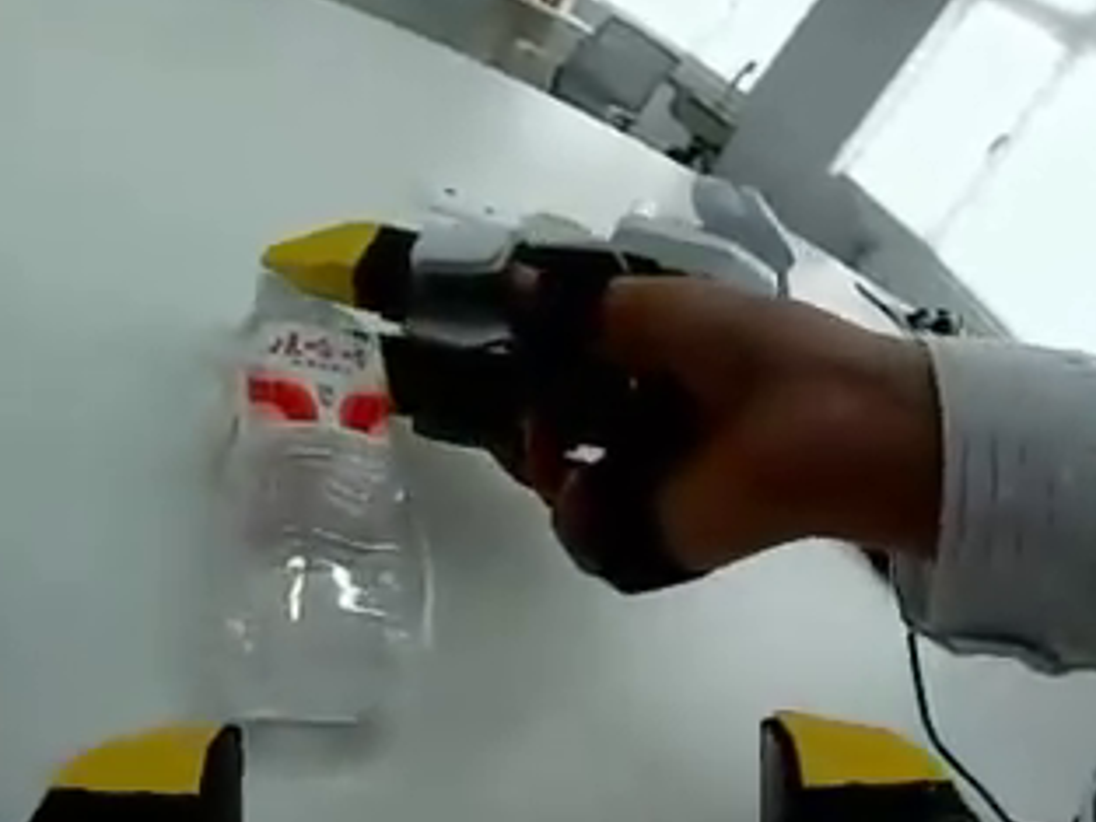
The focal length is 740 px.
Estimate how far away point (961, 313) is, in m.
2.262
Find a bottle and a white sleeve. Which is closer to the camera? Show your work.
Bottle: pixel (327, 585), depth ≈ 18.6 cm
White sleeve: pixel (1090, 456), depth ≈ 14.2 cm
Comparison: 14.2 < 18.6
Closer to the camera: white sleeve
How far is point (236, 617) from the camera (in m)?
0.182
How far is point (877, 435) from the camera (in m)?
0.169
